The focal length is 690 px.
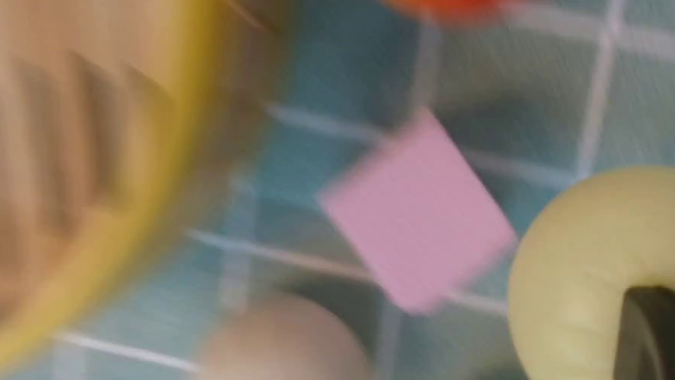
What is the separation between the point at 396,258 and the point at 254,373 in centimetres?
5.0

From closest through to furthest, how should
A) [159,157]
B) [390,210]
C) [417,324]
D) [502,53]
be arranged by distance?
[159,157]
[390,210]
[502,53]
[417,324]

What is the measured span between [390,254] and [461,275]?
1.9 cm

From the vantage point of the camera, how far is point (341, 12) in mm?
196

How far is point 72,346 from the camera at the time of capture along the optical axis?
0.762 ft

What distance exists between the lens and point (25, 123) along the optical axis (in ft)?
0.614

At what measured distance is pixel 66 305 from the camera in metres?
0.156

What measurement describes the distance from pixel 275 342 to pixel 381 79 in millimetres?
79

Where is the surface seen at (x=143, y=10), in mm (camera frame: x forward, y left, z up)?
(173, 47, 44)

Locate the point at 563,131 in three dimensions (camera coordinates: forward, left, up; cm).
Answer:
(19.5, -6.6, 1.7)

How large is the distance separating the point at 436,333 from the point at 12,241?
123 millimetres

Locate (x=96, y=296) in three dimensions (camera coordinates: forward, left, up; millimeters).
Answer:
(156, 52, -23)

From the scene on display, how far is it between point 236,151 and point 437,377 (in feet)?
0.313

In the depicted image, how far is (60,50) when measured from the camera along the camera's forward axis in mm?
179

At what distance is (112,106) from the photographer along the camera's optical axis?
0.182 m

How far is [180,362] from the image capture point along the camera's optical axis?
22.8cm

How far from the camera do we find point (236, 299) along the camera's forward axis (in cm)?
22.1

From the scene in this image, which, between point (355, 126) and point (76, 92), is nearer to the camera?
point (76, 92)

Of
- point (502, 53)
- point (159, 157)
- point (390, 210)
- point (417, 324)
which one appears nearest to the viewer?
point (159, 157)

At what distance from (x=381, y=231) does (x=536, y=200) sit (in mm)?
55

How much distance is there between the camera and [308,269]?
0.215m

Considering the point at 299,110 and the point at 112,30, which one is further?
the point at 299,110
